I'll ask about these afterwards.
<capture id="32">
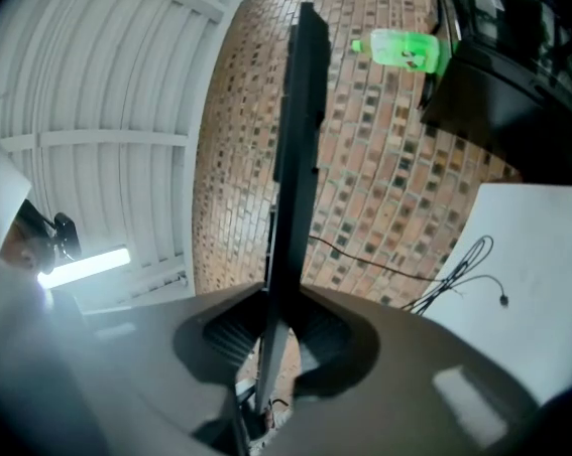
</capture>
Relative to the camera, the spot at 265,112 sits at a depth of 65.2 centimeters.
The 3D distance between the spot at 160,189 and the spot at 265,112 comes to 145.9 centimeters.
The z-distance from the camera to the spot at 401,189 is 46.2 centimeters.
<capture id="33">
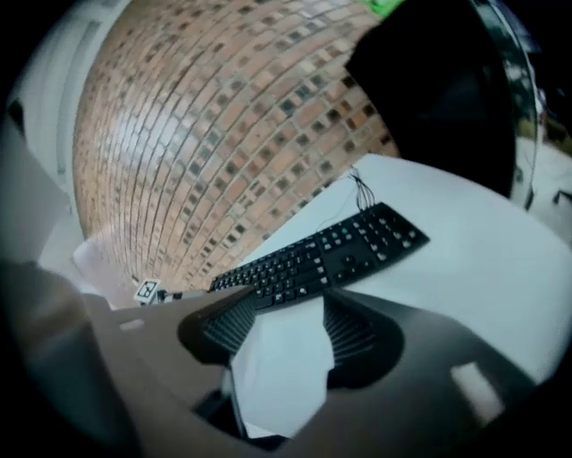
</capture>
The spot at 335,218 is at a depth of 33.9 centimeters.
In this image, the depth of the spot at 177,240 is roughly 60.7 centimeters.
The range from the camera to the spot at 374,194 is 27.5 centimeters.
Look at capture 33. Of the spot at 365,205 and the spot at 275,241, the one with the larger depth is the spot at 275,241.
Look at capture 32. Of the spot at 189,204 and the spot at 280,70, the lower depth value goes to the spot at 280,70.
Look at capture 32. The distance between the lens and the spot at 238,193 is 89.0 centimeters.
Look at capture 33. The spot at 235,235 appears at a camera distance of 59.0 centimeters.
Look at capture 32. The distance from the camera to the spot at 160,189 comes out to 133.1 centimeters.
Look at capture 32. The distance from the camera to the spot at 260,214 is 83.0 centimeters.
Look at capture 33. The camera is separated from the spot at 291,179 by 46.4 centimeters.
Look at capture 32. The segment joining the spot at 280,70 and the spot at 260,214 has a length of 78.9 centimeters.
